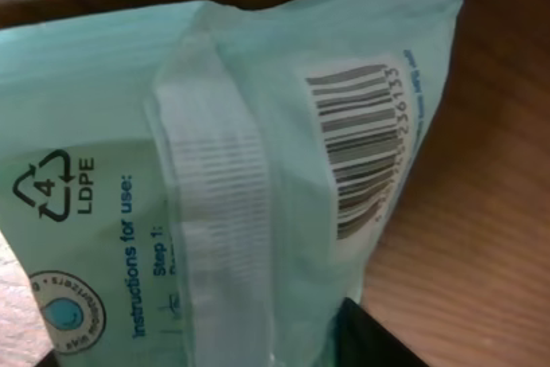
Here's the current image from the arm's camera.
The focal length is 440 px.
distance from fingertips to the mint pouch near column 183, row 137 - 4.9 cm
